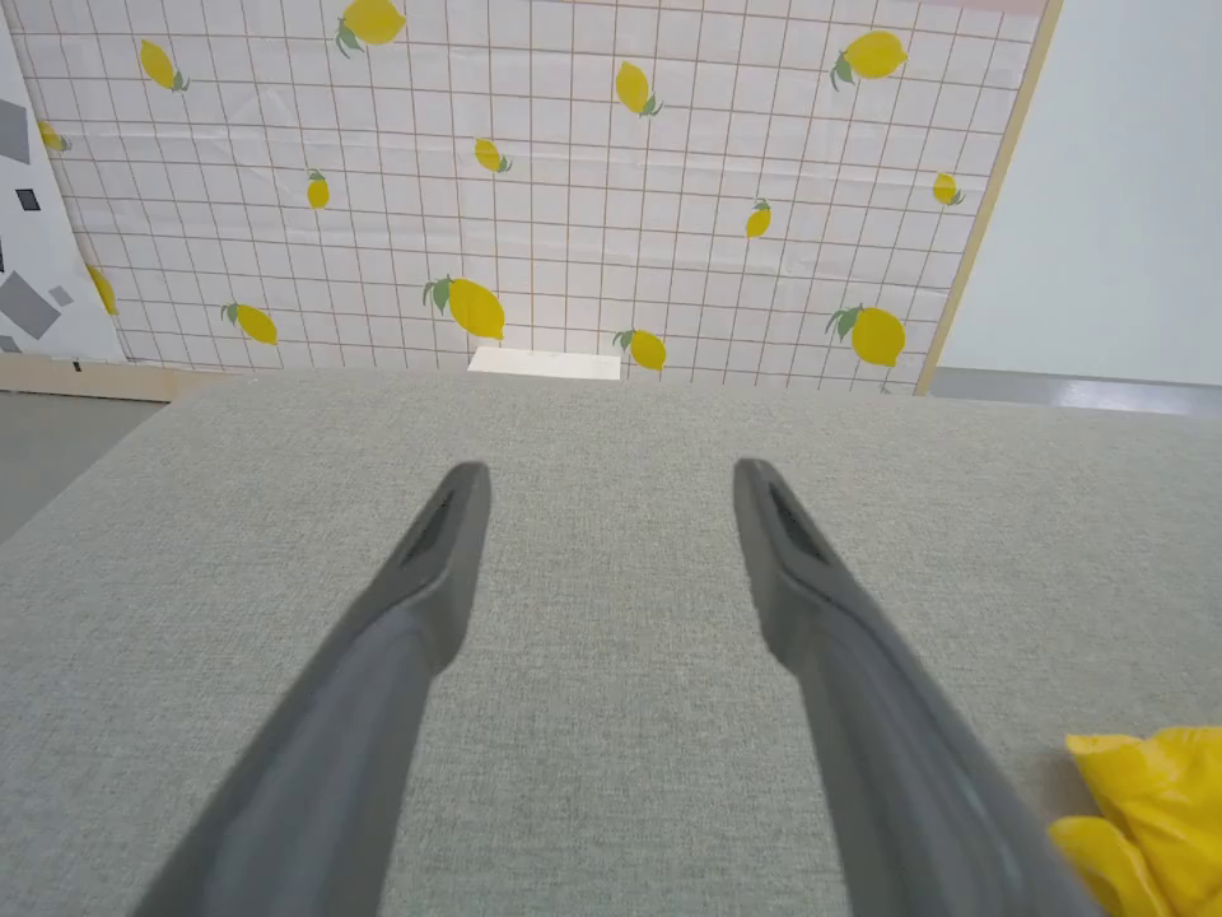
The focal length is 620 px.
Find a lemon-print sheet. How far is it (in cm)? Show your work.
Position in the image: (388, 182)
Opposite edges: (65, 196), (984, 196)
Apparent size = 984 - 65 = 919 px
Physical size ≈ 121.6 cm
Distance = focal length * physical size / apparent size = 620 * 121.6 / 919 = 82.0 cm
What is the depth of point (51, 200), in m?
0.787
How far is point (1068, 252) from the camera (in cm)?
94.2
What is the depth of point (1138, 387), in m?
1.087
